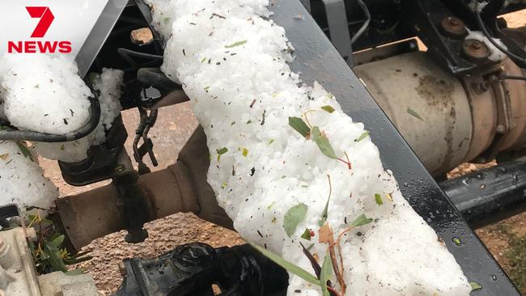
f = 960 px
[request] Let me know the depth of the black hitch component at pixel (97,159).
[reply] 1.77 m.
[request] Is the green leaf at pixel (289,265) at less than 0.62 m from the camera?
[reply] No.
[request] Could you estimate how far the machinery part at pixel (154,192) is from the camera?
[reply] Somewhere near 1.91 m.
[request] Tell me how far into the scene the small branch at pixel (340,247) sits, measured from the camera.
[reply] Roughly 1.28 m from the viewpoint.
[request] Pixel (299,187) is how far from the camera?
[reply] Roughly 1.32 m from the viewpoint.
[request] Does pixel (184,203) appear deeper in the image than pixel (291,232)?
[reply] Yes.
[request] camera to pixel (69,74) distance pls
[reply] Around 1.56 m.
